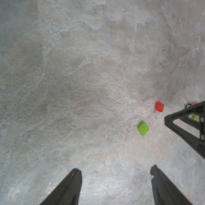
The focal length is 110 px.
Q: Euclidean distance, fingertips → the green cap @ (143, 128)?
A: 123 mm.
